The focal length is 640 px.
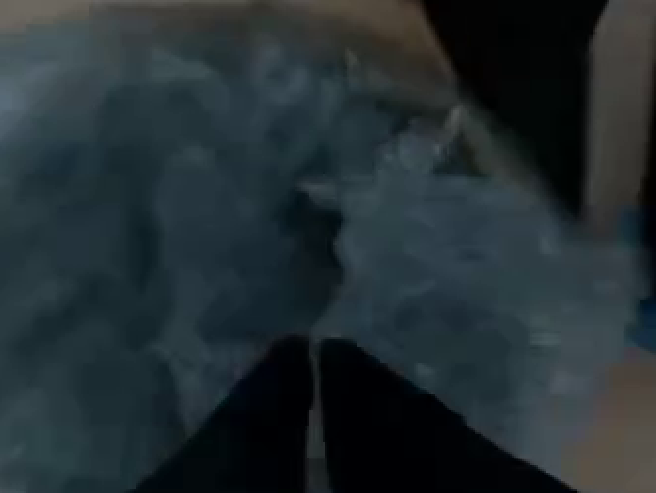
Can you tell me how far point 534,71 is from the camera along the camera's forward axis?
10.3 centimetres

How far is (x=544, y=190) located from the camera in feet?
0.394

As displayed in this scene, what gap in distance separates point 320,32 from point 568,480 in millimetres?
179

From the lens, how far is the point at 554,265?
122mm

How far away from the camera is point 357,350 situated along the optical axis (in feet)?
0.316

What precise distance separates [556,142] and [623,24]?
0.155m

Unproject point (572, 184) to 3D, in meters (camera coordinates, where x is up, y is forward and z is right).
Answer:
(0.011, 0.117, 0.042)

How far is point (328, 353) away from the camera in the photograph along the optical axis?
9.5 centimetres

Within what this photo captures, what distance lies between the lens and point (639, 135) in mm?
238

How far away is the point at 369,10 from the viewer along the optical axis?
22.6 centimetres

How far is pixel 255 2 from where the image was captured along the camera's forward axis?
0.727 ft

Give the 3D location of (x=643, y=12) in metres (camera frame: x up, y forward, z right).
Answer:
(0.082, 0.238, 0.110)

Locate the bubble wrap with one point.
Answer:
[146,245]
